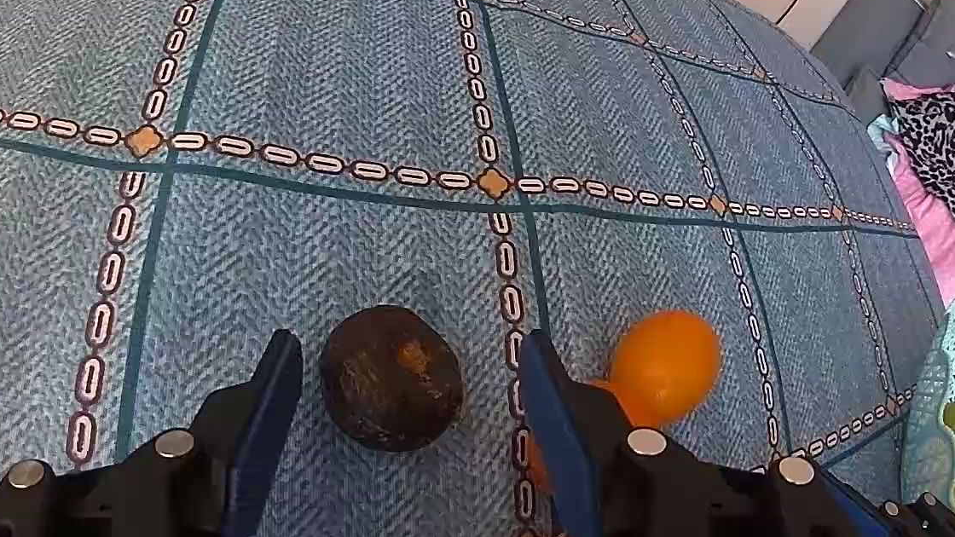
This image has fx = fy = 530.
In standard image pixel coordinates, would the check x(the dark brown round fruit seen at (391, 378)) < x(the yellow-orange fruit seen at (664, 366)) pass? Yes.
If the robot turns its camera a little to the right, does the yellow-orange fruit seen at (664, 366) move toward the middle of the view? Yes.
